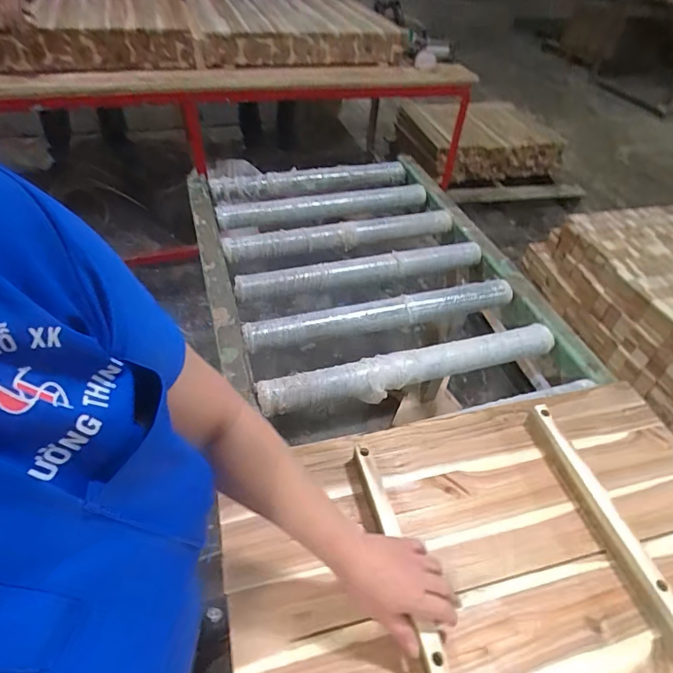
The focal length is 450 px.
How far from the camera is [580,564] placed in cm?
58.0

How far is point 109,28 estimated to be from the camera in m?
1.325

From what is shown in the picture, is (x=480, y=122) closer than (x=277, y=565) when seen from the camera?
No

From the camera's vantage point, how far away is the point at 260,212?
112.3 cm

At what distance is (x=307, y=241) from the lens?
1077 millimetres

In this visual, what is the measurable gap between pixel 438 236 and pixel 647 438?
69.0 cm

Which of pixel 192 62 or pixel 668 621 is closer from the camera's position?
pixel 668 621

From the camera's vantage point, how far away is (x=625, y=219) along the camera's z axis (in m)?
1.662

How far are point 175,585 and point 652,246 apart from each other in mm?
1808

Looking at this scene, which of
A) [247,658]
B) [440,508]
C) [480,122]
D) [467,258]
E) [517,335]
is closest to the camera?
[247,658]

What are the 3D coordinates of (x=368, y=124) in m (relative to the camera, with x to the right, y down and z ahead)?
(0.170, -1.128, 2.408)

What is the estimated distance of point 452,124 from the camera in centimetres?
258.2

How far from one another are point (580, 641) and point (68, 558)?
573mm

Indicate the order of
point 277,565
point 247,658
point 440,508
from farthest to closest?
1. point 440,508
2. point 277,565
3. point 247,658

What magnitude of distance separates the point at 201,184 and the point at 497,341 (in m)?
0.828

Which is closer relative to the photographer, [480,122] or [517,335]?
[517,335]

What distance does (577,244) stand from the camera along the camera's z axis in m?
1.592

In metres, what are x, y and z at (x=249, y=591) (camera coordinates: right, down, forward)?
(-0.104, 0.305, 0.540)

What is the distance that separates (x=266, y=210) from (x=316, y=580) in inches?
33.69

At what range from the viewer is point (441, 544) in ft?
1.939

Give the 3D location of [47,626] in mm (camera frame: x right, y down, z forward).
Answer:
(-120, 120, 187)

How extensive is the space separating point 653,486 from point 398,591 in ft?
1.466

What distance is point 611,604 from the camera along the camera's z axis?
0.548 metres
